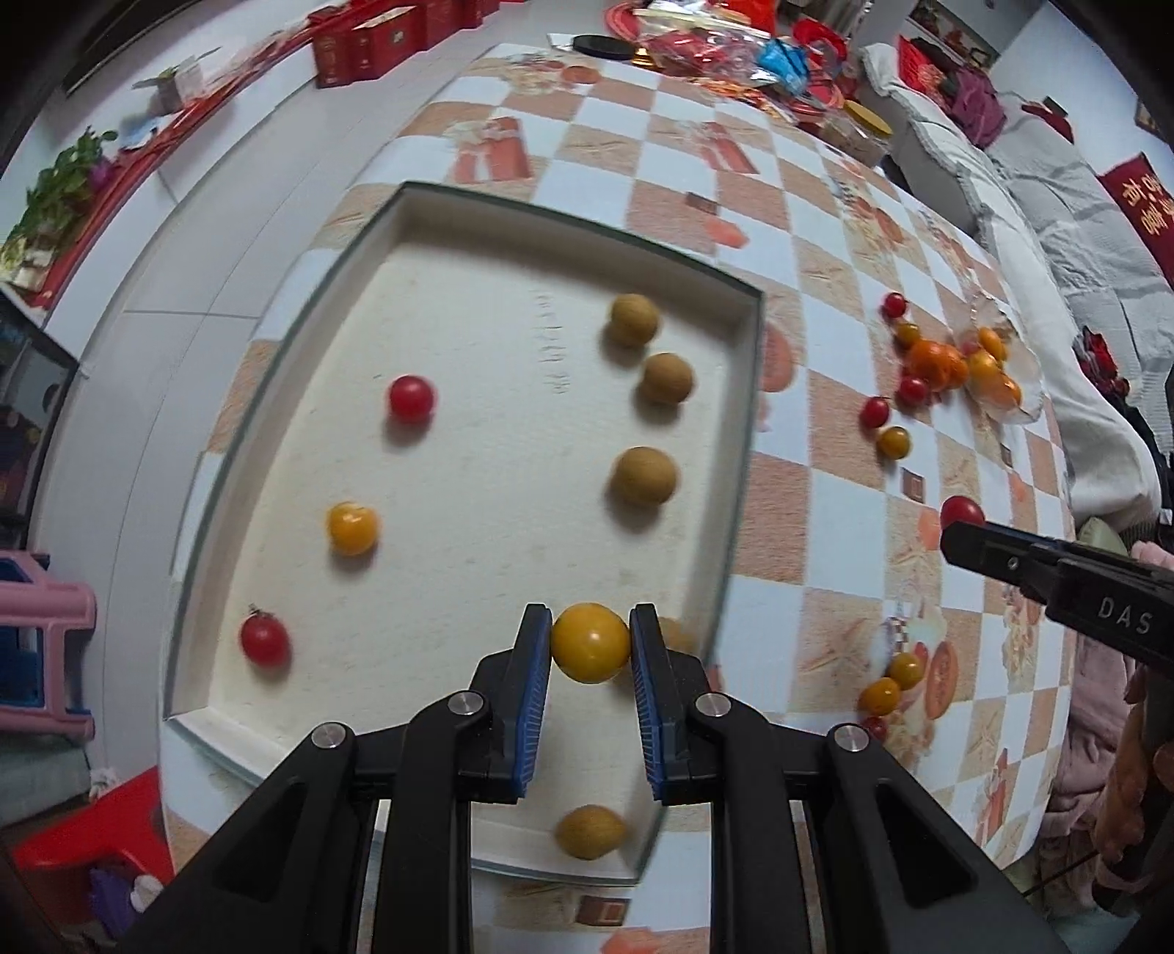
Operator: To make the red tomato @ (263, 634)'s bounding box enclose the yellow cherry tomato @ (588, 637) as well, do you extend it on the left or right side?
Robot: right
Operator: If the gripper were lined up over the yellow-orange cherry tomato @ (878, 700) but meant to reach the yellow cherry tomato @ (588, 637), which way should it shift in the image, left or right?
Robot: left
Operator: Which side of the red tomato @ (263, 634) needs a block so the yellow-orange cherry tomato @ (878, 700) can't slide sideways into it, right or left, from the camera's view?
Robot: right
Operator: A rope from the camera is just long enough to reach the yellow cherry tomato @ (588, 637). Would it reach the yellow-orange cherry tomato @ (878, 700) too?
Robot: no
